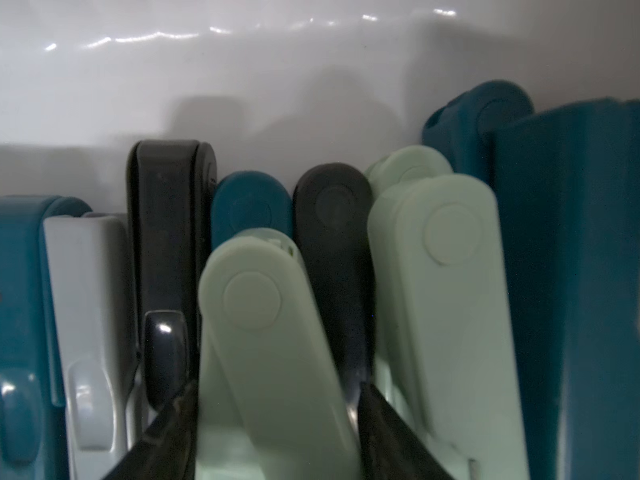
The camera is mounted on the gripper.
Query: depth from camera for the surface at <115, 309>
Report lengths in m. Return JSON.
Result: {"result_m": 0.082}
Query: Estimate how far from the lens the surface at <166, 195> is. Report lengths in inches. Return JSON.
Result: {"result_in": 3.3}
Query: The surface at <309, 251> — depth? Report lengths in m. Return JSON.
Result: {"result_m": 0.098}
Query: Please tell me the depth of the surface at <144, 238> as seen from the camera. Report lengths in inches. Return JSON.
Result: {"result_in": 3.3}
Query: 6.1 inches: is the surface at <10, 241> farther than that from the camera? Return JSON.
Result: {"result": false}
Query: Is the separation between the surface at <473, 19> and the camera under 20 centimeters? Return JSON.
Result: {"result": true}
